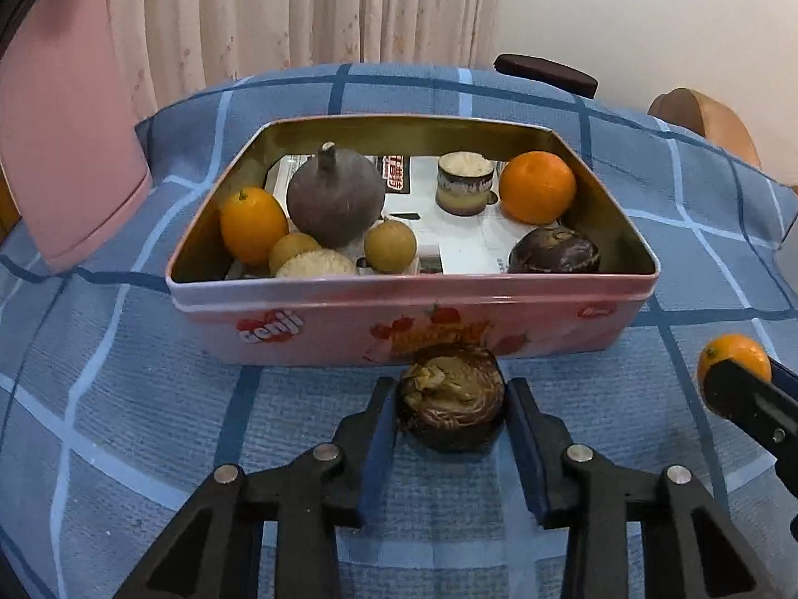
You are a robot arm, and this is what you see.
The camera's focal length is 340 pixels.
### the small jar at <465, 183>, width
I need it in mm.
32 mm

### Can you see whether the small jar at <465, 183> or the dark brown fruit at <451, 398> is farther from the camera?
The small jar

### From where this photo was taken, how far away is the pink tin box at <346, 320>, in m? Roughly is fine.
0.11 m

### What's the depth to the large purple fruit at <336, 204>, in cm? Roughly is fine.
15 cm

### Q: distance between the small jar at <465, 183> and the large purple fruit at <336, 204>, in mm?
76 mm

